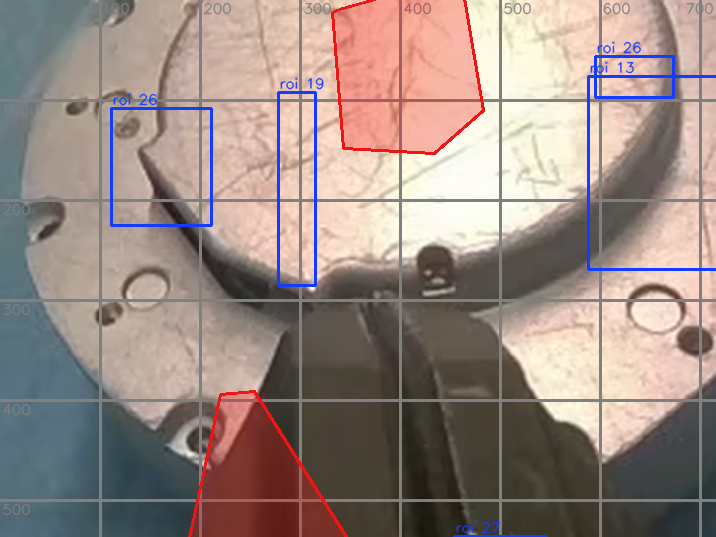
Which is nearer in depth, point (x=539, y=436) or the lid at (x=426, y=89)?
point (x=539, y=436)

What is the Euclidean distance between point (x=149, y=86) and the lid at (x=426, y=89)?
3.7 centimetres

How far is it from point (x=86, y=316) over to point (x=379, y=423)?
5.6 centimetres

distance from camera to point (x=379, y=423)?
7.6 centimetres

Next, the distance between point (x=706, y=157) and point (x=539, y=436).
6.3 centimetres

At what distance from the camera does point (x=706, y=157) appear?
12.4 centimetres

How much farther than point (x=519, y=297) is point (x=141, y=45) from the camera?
2.6 centimetres

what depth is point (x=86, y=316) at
12.1 centimetres

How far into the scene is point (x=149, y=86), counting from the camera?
13.8 centimetres

